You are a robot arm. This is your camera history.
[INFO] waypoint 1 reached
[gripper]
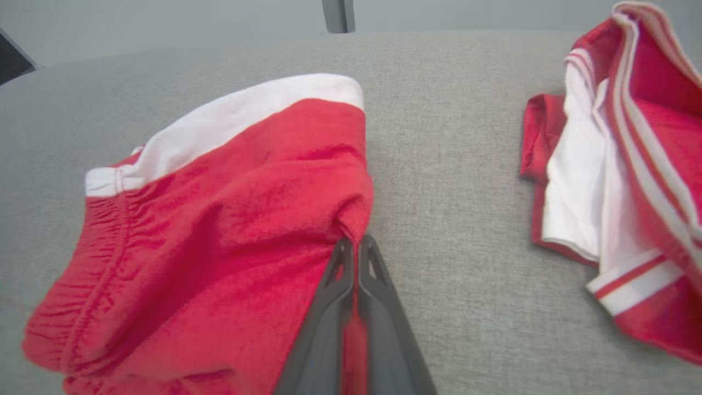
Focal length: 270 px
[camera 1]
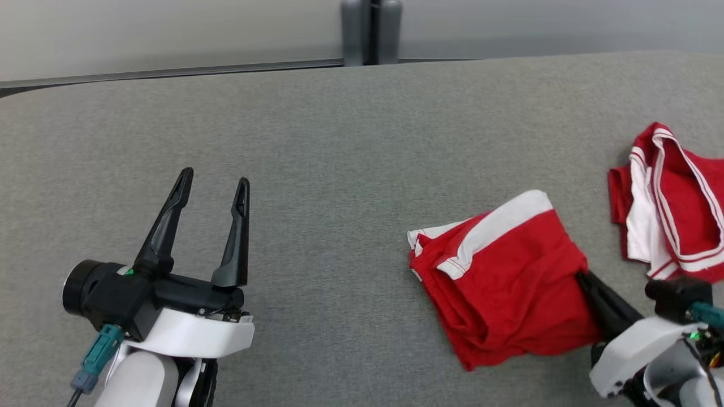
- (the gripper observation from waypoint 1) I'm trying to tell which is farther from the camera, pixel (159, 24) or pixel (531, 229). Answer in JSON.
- {"result": "pixel (159, 24)"}
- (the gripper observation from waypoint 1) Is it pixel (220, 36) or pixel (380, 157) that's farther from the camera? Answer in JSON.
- {"result": "pixel (220, 36)"}
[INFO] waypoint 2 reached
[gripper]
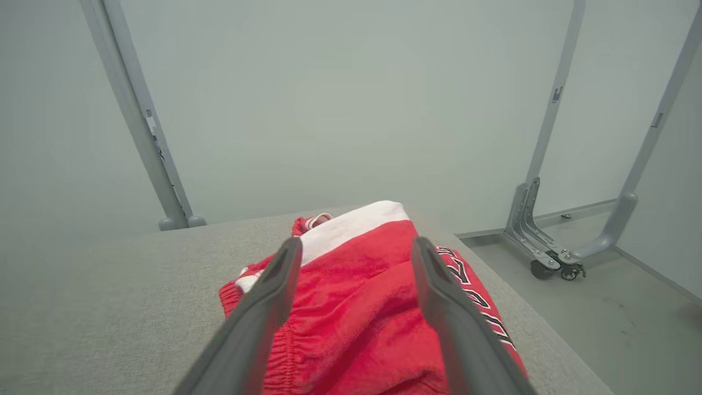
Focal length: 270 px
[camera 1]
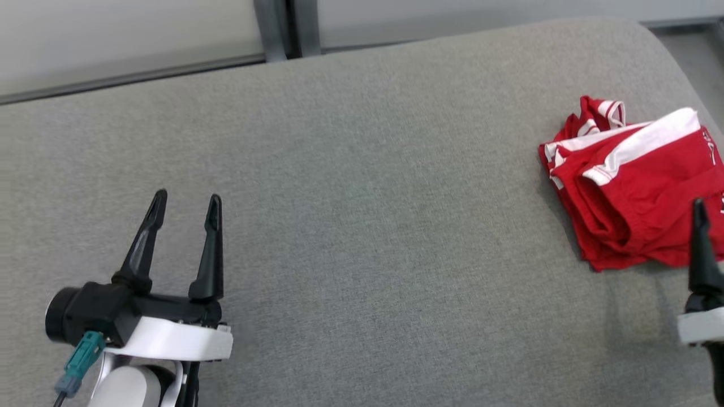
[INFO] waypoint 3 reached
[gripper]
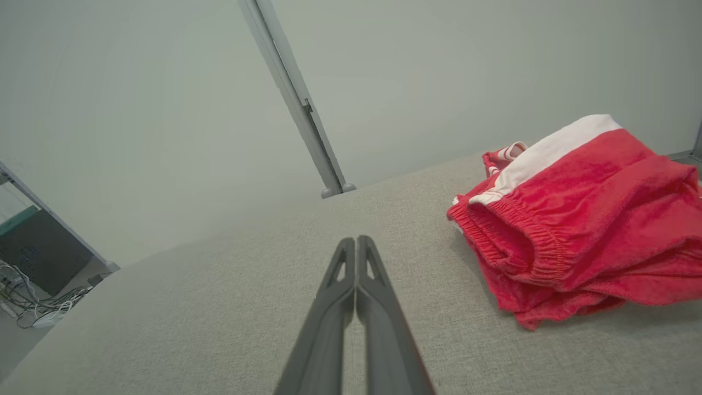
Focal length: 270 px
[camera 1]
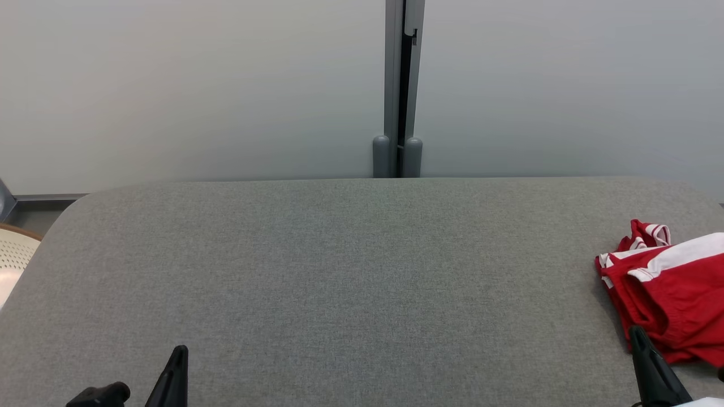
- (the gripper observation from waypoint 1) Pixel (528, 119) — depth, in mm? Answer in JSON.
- {"result_mm": 176}
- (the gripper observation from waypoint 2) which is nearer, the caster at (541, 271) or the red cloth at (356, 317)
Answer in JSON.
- {"result": "red cloth"}
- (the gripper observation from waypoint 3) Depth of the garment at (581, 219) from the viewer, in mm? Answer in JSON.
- {"result_mm": 184}
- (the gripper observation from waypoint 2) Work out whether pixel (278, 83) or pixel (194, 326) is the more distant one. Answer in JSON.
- {"result": "pixel (278, 83)"}
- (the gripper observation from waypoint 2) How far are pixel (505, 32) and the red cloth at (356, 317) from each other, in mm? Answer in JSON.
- {"result_mm": 790}
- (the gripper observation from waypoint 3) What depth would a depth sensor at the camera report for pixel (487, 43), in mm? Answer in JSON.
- {"result_mm": 605}
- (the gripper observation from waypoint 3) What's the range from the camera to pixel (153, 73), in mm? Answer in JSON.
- {"result_mm": 694}
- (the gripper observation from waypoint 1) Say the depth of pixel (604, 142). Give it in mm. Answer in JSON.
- {"result_mm": 134}
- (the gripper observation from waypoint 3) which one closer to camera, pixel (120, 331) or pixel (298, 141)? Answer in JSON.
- {"result": "pixel (120, 331)"}
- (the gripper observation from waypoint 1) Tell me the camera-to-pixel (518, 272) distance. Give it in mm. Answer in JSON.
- {"result_mm": 128}
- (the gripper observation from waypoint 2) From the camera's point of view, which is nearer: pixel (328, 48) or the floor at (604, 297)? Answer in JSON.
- {"result": "pixel (328, 48)"}
